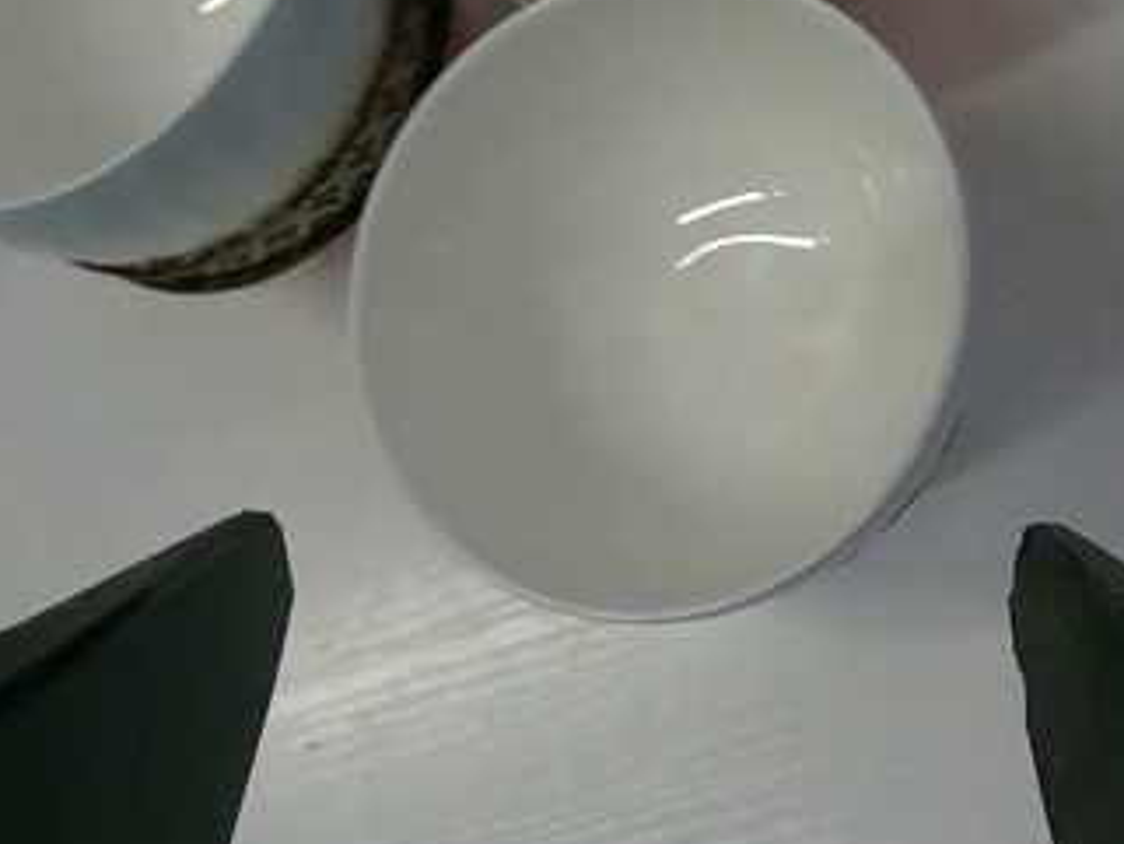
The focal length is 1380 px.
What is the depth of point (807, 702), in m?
0.312
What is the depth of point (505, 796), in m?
0.331
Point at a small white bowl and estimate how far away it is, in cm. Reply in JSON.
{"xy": [656, 278], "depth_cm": 29.6}
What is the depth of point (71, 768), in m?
0.101
